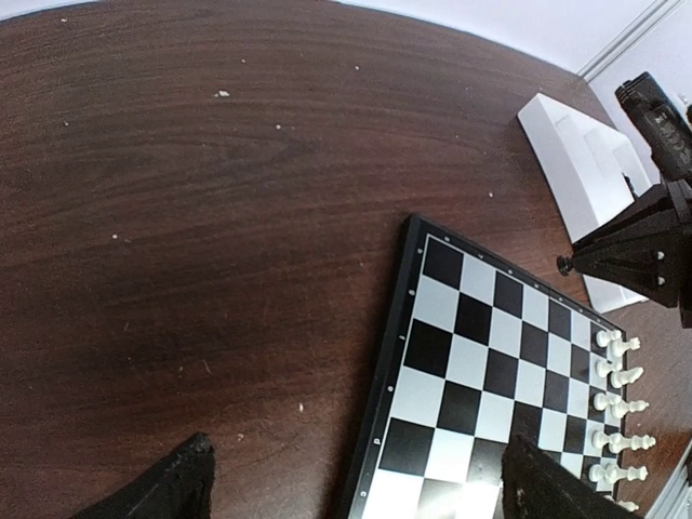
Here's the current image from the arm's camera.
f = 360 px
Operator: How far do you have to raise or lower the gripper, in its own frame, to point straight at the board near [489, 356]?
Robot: down 66 mm
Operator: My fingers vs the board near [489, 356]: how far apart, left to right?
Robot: right 91 mm
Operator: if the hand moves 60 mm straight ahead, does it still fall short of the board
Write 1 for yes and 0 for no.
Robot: 1
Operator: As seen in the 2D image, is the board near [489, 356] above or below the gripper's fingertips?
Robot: above
